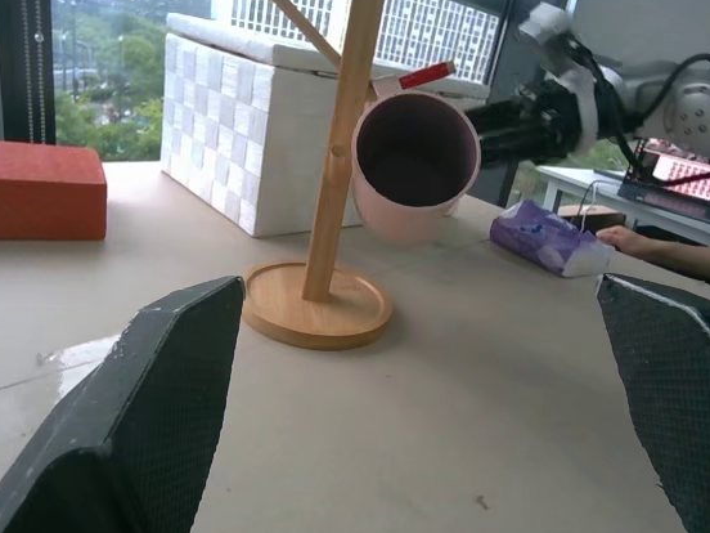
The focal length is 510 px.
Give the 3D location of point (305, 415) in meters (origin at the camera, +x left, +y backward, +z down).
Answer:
(0.028, -0.287, 0.083)

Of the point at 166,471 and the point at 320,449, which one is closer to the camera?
the point at 166,471

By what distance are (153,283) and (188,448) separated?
331mm

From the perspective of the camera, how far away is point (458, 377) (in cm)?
35.1

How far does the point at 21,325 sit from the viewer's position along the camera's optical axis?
0.994 ft

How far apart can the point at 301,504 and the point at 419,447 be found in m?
0.078

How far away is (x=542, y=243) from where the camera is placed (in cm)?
57.6

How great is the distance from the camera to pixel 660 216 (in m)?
1.190

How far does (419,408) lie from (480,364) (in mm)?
80

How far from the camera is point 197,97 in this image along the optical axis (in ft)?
1.765

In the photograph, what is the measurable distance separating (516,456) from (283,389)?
0.140m

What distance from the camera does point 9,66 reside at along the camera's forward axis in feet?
1.994

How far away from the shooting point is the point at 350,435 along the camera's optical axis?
278mm

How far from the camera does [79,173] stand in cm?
41.8

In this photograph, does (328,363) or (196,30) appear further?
(196,30)

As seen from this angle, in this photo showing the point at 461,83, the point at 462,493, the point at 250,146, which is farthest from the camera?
the point at 461,83

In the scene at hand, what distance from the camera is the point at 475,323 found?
0.426 metres

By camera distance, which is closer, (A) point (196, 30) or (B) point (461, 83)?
(A) point (196, 30)

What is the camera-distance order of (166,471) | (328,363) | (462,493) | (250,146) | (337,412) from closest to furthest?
(166,471)
(462,493)
(337,412)
(328,363)
(250,146)

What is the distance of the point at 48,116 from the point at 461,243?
0.551 m

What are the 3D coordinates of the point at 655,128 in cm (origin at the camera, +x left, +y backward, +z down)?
(-25.1, -41.0, -11.6)

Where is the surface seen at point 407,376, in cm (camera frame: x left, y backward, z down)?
(-3.5, -34.0, 7.4)
